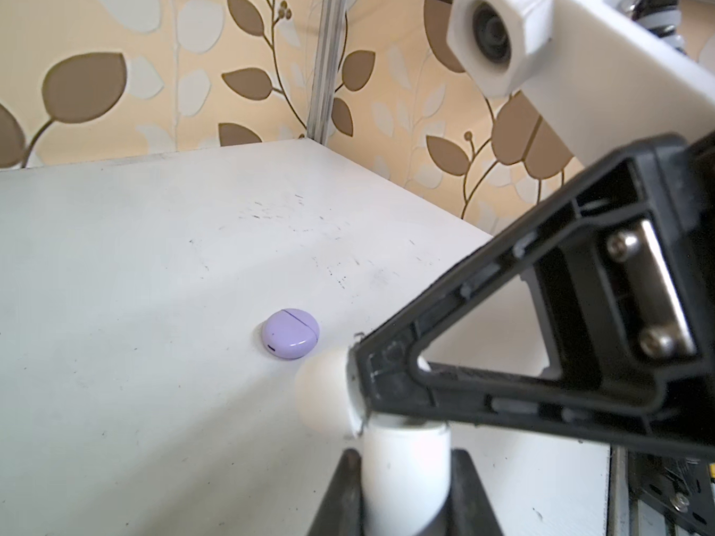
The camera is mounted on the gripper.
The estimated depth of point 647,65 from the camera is 3.2 inches.
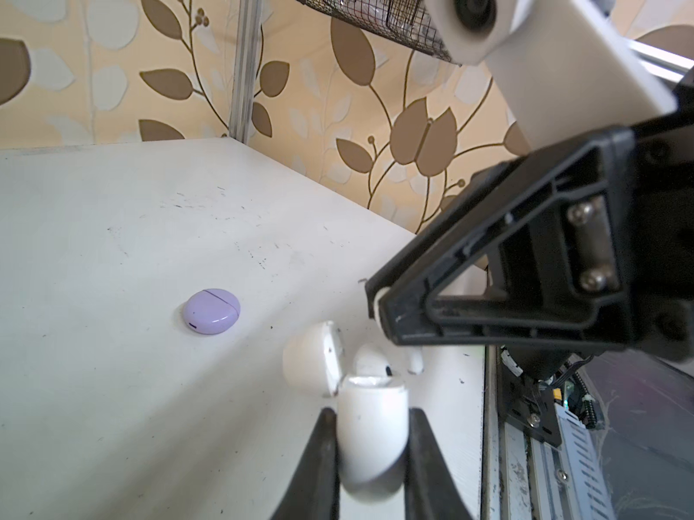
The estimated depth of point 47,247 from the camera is 13.0 inches.
